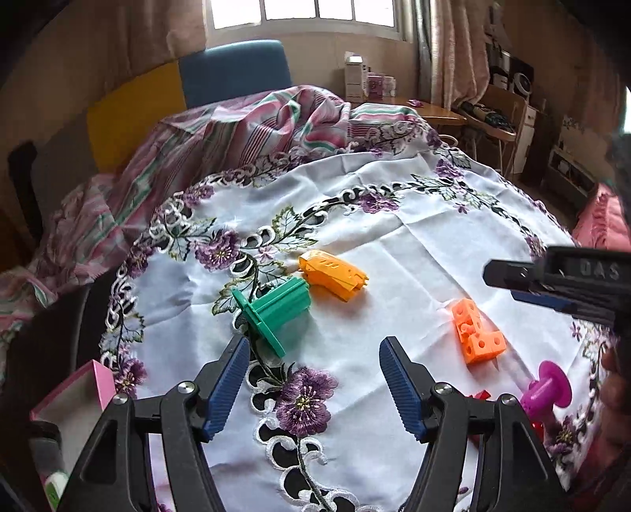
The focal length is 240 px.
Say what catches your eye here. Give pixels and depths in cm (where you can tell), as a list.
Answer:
- magenta spool (546,392)
- pink box (81,398)
- green spool (272,315): 20.0 cm
- yellow shell (333,274): 23.4 cm
- orange block (475,333): 17.7 cm
- counter (394,252): 27.6 cm

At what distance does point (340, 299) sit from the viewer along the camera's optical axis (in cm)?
24.1

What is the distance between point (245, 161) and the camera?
0.413 m

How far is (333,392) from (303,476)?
2.96 inches

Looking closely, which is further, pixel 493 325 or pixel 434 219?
pixel 434 219

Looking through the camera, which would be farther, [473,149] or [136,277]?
[473,149]

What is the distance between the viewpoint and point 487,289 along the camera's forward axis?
0.753 feet

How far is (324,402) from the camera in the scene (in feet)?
0.575

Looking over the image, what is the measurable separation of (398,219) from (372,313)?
0.151 m

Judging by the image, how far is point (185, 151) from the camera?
0.428 meters

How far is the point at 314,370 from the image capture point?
19.5cm

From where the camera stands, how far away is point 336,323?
0.734 ft

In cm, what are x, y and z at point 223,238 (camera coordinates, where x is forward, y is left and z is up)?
(30.9, 12.2, 5.0)

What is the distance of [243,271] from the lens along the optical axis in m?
0.271

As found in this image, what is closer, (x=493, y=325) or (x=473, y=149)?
(x=493, y=325)

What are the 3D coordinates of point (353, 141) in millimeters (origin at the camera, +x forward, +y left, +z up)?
(425, -80, 266)

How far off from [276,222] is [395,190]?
200 millimetres

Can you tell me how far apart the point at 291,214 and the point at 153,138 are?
517 millimetres
